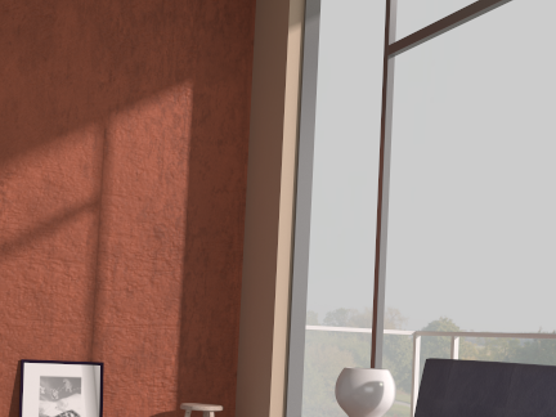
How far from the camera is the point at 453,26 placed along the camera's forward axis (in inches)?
194

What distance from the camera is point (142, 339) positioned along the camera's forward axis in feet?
21.4

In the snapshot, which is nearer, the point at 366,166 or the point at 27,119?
the point at 27,119

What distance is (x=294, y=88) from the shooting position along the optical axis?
6383 millimetres

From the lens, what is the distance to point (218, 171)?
679 cm

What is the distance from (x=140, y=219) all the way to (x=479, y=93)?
690 inches

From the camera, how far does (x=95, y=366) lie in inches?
252

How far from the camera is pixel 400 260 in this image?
2332cm

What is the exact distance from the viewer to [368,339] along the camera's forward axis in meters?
23.3

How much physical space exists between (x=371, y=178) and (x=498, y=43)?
375 cm

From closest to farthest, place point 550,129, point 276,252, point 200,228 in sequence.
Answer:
point 276,252, point 200,228, point 550,129

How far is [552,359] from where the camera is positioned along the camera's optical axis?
22.1 m

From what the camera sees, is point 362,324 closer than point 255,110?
No

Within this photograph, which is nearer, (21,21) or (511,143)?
(21,21)

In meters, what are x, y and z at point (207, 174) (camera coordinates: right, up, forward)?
(-0.41, 0.20, 6.77)

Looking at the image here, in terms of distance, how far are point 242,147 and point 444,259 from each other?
54.6 ft

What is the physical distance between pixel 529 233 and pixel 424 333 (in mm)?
16672

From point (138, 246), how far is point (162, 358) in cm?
66

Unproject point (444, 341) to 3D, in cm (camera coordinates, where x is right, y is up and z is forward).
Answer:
(335, -268, 2282)

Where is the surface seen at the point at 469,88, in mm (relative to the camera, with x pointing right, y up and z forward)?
(3891, 2442, 23318)

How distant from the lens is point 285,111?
20.8 feet

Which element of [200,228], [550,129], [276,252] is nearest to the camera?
[276,252]

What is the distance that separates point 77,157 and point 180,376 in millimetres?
1388
